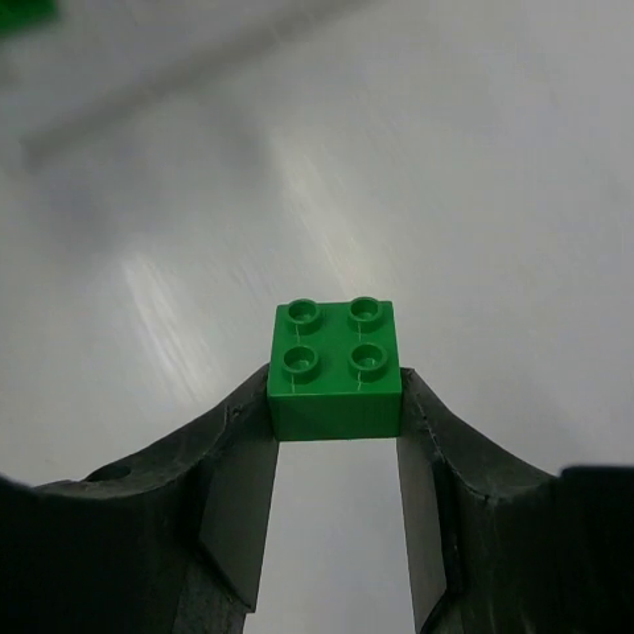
Before I do anything, I need to know how wide the brick is. Answer in mm. Somewhere near 32 mm.
depth of the brick
Answer in mm. Estimated at 127 mm.
